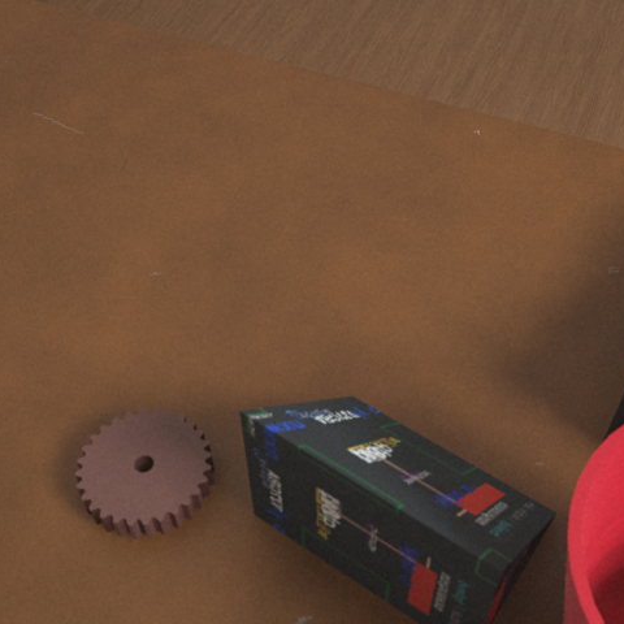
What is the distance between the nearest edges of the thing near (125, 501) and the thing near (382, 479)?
0.6 inches
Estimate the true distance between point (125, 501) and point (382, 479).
3.5 inches
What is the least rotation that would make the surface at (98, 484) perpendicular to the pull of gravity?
0 degrees
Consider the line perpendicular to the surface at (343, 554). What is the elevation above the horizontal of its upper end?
0 degrees
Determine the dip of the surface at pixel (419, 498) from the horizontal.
47 degrees
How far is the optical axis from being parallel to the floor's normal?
40 degrees
